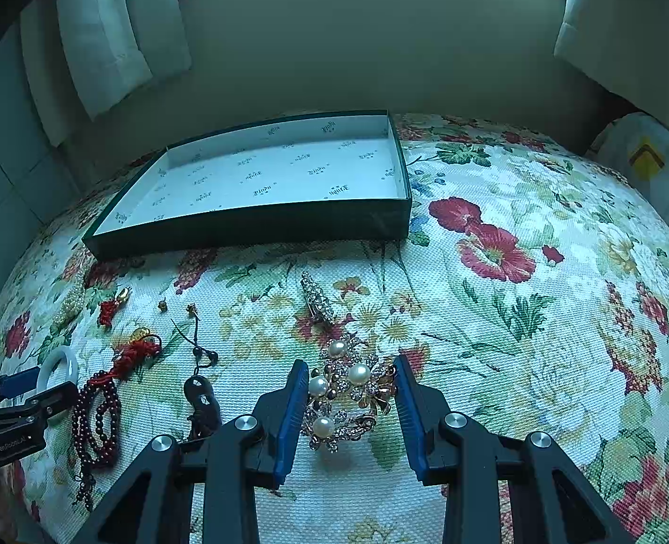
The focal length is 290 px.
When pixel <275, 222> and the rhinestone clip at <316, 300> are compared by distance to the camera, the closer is the rhinestone clip at <316, 300>.
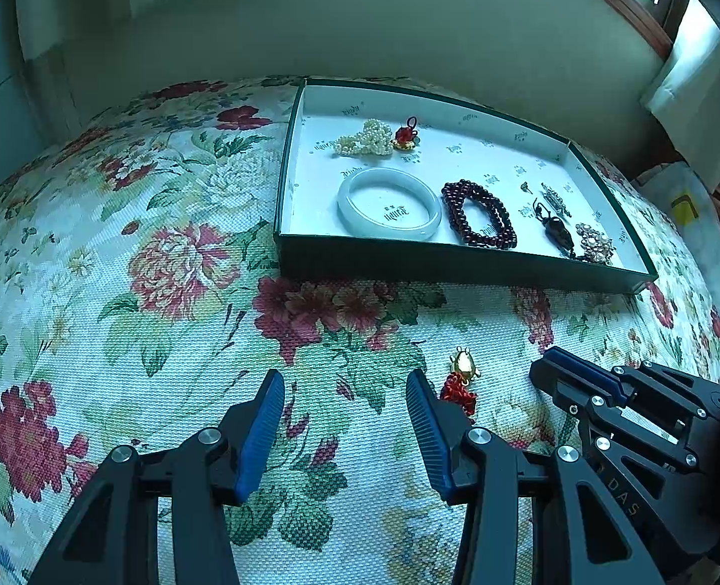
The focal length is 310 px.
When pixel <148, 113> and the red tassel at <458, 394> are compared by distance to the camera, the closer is the red tassel at <458, 394>.
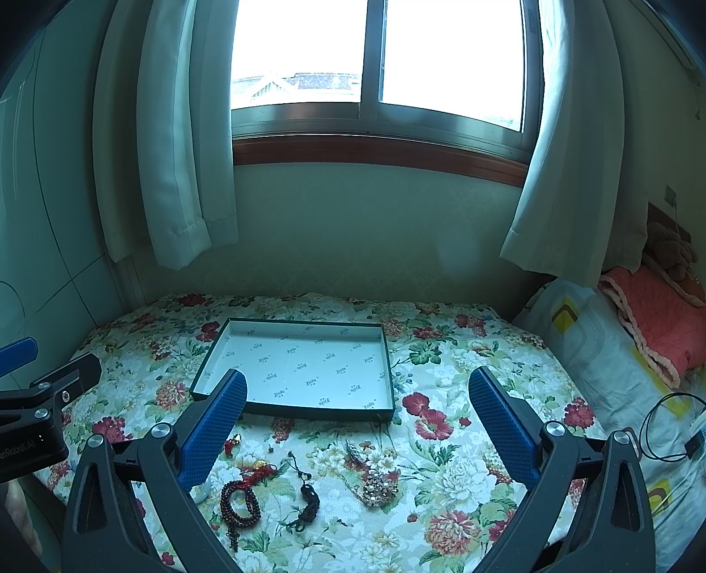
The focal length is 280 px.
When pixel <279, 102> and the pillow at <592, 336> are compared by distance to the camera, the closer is the pillow at <592, 336>.
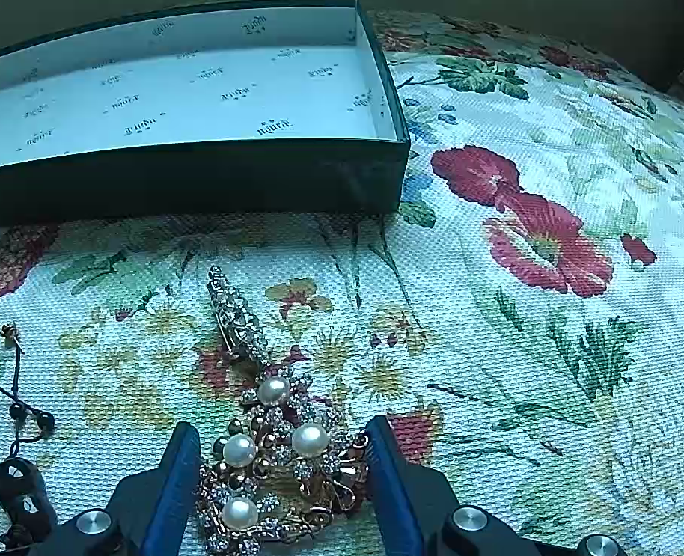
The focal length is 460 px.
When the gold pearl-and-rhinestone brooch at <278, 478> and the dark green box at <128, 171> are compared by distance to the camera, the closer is the gold pearl-and-rhinestone brooch.
